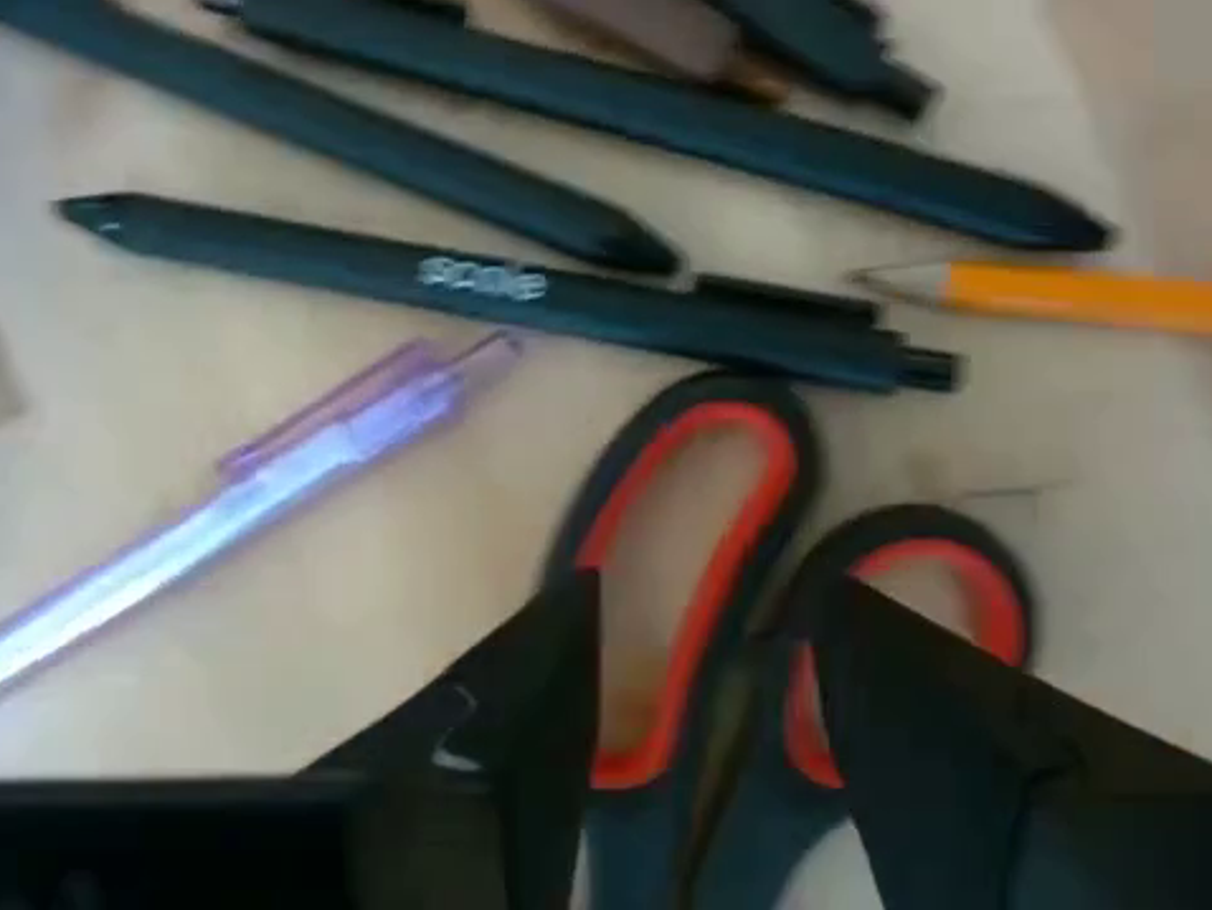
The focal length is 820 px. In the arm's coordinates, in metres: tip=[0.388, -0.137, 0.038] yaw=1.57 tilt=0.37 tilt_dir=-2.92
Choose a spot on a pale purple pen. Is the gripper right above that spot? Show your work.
Pale purple pen: at (186, 548)
Where the gripper would land: (709, 584)
Error right in the picture ≈ -0.090 m
Error up in the picture ≈ 0.005 m
Picture right, in the arm's axes = (cos(yaw), sin(yaw)) = (cos(1.57), sin(1.57)) = (0.001, 1.000)
Picture up, in the arm's axes = (-sin(yaw), cos(yaw)) = (-1.000, 0.001)
Move = error right · picture right + error up · picture up = -0.090 · (0.001, 1.000) + 0.005 · (-1.000, 0.001) = (-0.005, -0.090) m
New position = tip + move = (0.388, -0.137) + (-0.005, -0.090) = (0.383, -0.227) m
Distance to move = √((-0.005)² + (-0.090)²) = 0.090 m
Lined up (within 0.02 m)? 0.090 ≥ 0.02, so no
